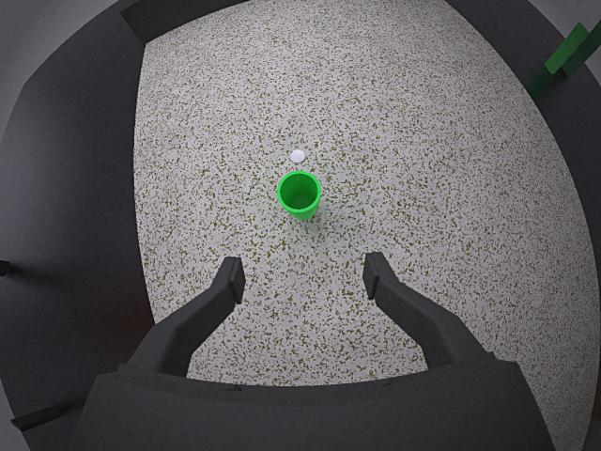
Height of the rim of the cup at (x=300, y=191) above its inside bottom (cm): 7.0 cm
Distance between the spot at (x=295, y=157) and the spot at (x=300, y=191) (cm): 6.8 cm
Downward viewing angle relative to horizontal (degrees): 78 deg
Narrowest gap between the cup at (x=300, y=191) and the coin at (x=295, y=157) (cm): 5.4 cm
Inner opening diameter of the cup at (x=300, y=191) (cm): 4.8 cm
